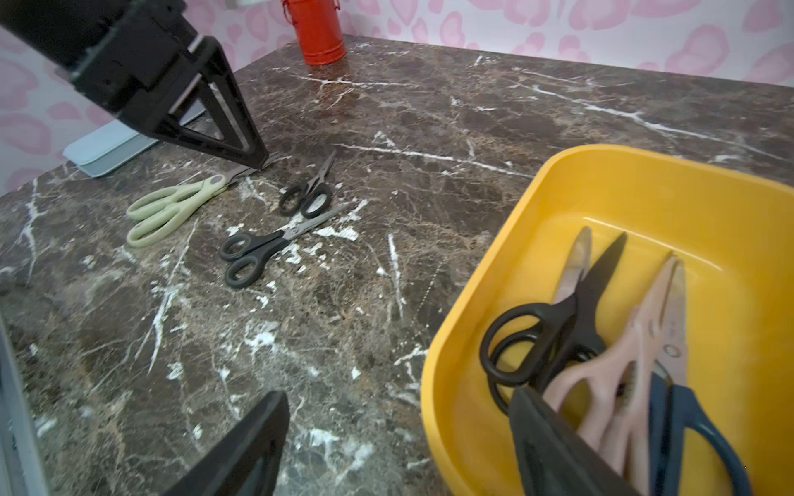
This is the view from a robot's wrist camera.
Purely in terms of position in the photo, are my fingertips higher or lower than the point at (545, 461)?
In the photo, the fingertips appear higher than the point at (545, 461).

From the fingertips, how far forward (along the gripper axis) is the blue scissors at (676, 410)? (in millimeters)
About 39mm.

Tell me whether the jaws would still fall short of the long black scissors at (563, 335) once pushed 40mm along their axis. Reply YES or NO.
YES

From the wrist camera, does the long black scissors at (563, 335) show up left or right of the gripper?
My answer: right.

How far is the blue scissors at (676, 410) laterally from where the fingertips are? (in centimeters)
Maybe 15.7cm to the right.

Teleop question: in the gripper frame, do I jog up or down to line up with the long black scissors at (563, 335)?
The gripper should go down.

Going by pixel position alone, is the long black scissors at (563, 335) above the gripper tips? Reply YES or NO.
YES.

